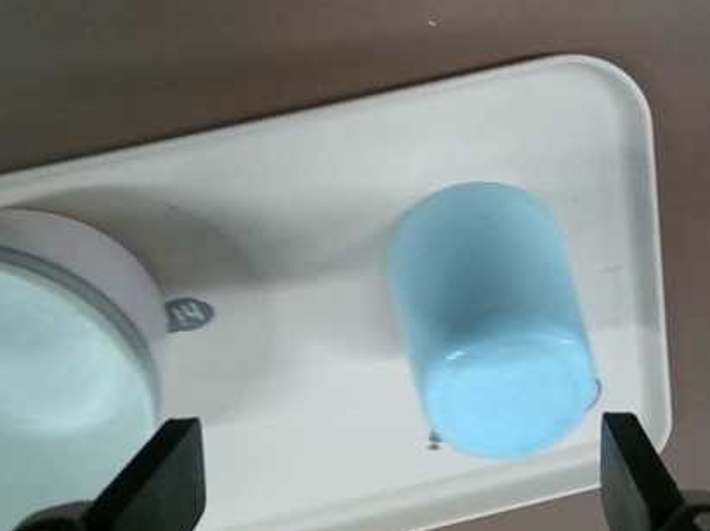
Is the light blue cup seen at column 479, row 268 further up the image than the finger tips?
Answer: Yes.
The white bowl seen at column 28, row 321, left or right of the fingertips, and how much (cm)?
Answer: About 14.9 centimeters left.
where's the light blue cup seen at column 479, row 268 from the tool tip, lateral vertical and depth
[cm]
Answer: 2.1 centimeters right, 2.5 centimeters up and 6.1 centimeters forward in the hand's frame.
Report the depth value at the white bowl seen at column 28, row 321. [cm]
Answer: About 25.2 centimeters.
